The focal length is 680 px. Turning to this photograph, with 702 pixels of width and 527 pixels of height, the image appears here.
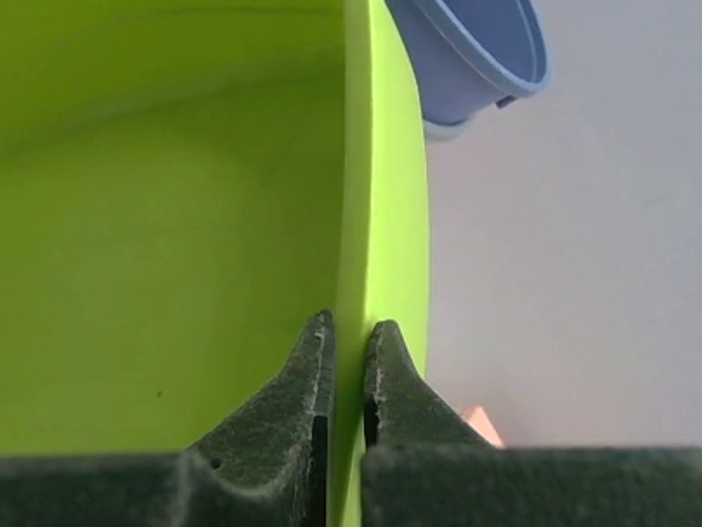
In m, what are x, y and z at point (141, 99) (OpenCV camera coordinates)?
(-0.094, -0.073, 0.307)

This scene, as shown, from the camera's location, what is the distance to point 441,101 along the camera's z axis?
15.50 inches

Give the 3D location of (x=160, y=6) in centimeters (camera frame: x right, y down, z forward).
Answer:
(-7.4, -10.0, 26.4)

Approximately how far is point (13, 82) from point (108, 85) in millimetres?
48

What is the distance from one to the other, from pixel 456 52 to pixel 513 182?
1.141 feet

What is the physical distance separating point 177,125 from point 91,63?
4.7 centimetres

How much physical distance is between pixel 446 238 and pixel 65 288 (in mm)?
496

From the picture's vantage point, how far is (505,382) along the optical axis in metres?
0.748

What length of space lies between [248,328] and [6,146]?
18.6 cm

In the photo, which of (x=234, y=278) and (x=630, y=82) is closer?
(x=234, y=278)

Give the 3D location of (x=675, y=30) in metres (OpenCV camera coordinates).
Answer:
(0.285, -0.205, 0.573)

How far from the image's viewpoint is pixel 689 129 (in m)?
0.589

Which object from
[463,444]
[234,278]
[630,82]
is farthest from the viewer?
[630,82]

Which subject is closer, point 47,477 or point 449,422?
point 47,477

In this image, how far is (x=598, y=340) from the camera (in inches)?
26.86

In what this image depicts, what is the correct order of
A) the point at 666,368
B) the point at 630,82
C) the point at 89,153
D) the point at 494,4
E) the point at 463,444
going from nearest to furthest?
the point at 463,444 < the point at 89,153 < the point at 494,4 < the point at 630,82 < the point at 666,368

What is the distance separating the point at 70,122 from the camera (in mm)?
326

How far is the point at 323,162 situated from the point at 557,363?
0.534m

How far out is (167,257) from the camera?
0.900 ft

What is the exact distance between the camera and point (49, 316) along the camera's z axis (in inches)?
11.61

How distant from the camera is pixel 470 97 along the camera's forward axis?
0.393m

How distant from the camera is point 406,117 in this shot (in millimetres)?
177

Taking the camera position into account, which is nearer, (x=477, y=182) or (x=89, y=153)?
(x=89, y=153)
